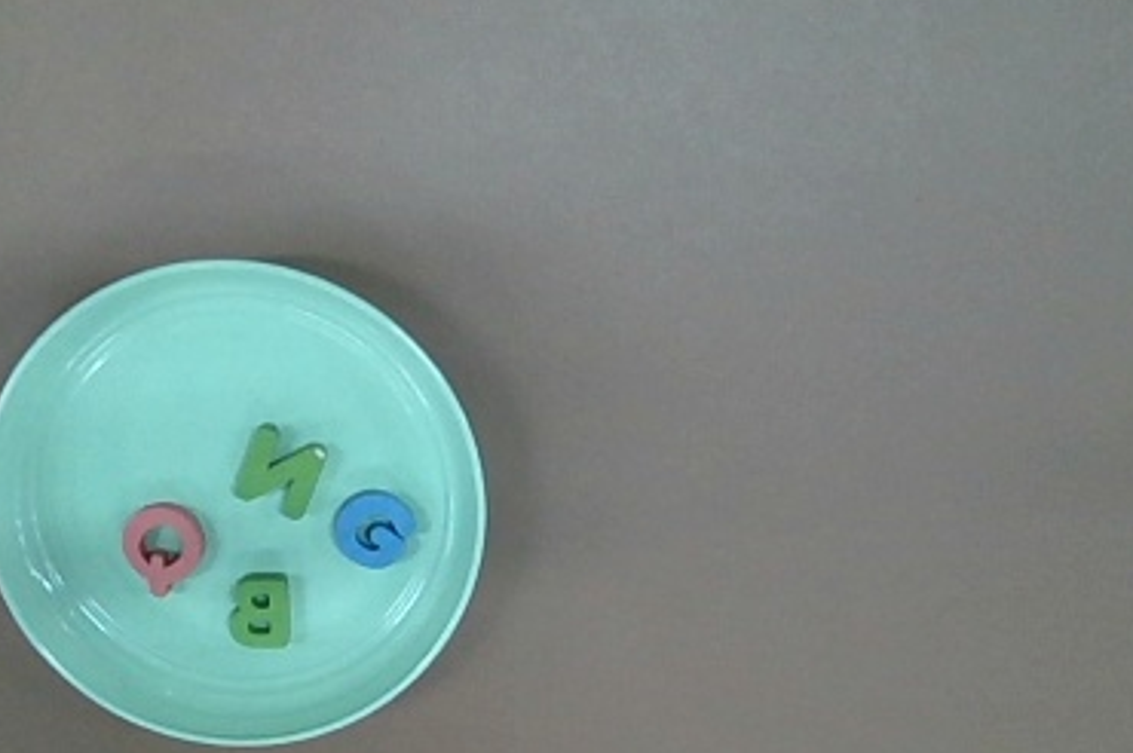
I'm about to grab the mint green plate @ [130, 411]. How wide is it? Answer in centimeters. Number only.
19.7

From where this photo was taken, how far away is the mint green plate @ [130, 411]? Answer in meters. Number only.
0.475

